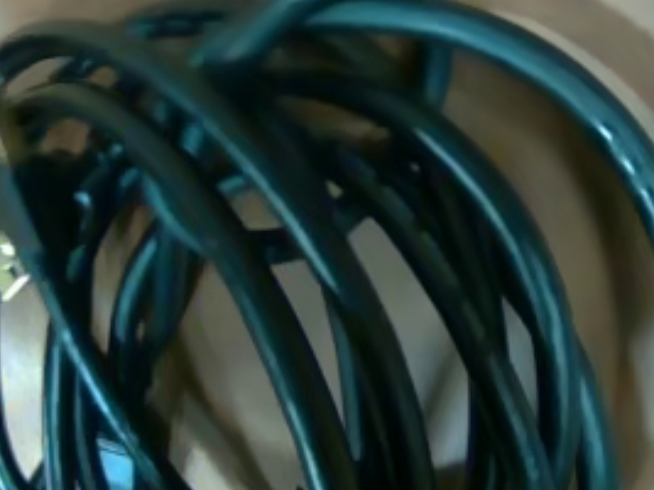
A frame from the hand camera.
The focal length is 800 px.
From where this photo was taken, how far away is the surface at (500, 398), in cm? The camera is 10.0 cm from the surface at (500, 398).
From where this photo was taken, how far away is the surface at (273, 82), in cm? The camera is 11.3 cm from the surface at (273, 82).
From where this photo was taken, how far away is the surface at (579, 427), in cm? The camera is 10.3 cm from the surface at (579, 427).
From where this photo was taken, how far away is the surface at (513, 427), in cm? The camera is 10.0 cm from the surface at (513, 427).
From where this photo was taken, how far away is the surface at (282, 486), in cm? The camera is 15.2 cm from the surface at (282, 486).
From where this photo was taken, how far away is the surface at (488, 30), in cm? The camera is 10.1 cm from the surface at (488, 30).
